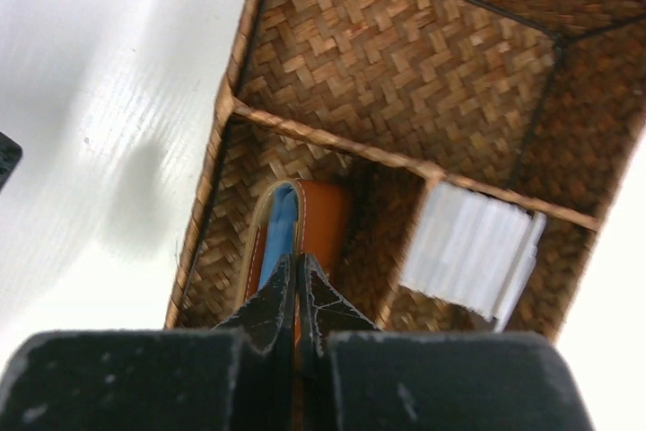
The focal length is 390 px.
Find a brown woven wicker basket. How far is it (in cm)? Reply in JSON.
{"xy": [484, 96], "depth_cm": 23.8}
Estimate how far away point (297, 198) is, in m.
0.148
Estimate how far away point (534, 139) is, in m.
0.239
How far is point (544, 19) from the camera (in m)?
0.218
